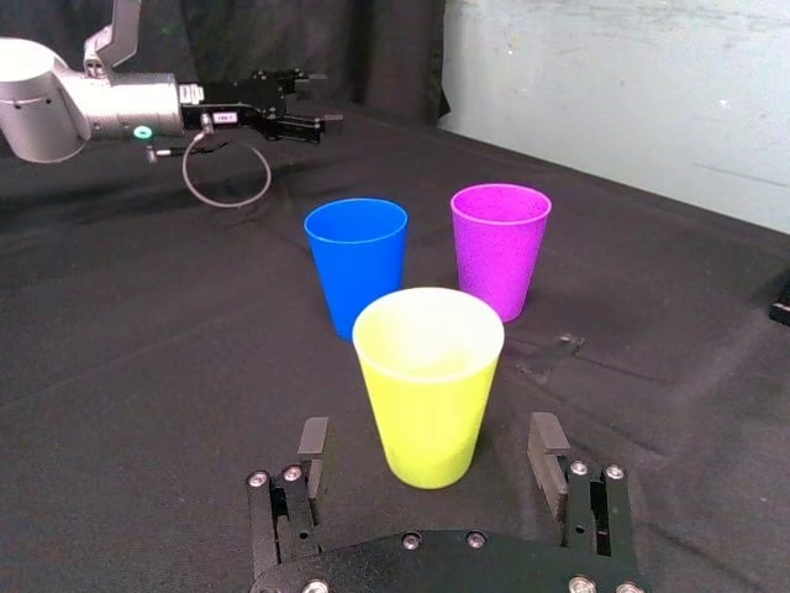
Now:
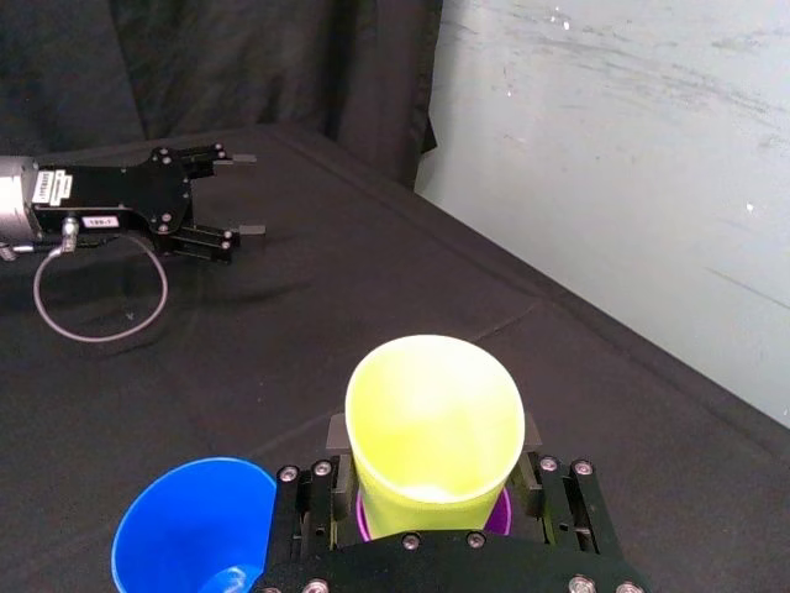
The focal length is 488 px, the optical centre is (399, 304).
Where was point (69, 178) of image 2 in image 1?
[201, 89]
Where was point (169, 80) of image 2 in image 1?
[226, 65]
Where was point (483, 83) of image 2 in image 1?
[486, 47]
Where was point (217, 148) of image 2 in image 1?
[297, 71]
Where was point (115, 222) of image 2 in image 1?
[234, 118]
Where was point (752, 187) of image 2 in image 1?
[722, 84]
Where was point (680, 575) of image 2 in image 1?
[676, 291]
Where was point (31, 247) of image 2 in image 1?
[169, 151]
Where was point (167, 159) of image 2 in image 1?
[263, 77]
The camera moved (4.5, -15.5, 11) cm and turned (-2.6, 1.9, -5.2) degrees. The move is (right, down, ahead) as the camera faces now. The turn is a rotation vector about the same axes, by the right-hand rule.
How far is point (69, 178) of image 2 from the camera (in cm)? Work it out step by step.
In image 1: (201, 89)
Lens distortion: small
Without the rotation = (201, 89) rotated by (2.6, -1.9, 5.2) degrees = (199, 40)
Parallax in y = 40 - 178 = -138 px
Pixels from centre = 40 - 304 = -264 px
Depth = (focal length · move down - pixels from centre · move ahead) / parallax = (488 · (-15.5) - (-264) · 11) / (-138) = (-7564 - (-2904)) / (-138) = -4660 / (-138) = 33.8 cm
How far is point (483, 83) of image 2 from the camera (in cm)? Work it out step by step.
In image 1: (486, 47)
Lens distortion: small
Without the rotation = (486, 47) rotated by (2.6, -1.9, 5.2) degrees = (496, 28)
Parallax in y = 28 - 83 = -55 px
Pixels from centre = 28 - 304 = -276 px
Depth = (focal length · move down - pixels from centre · move ahead) / parallax = (488 · (-15.5) - (-276) · 11) / (-55) = (-7564 - (-3036)) / (-55) = -4528 / (-55) = 82.3 cm
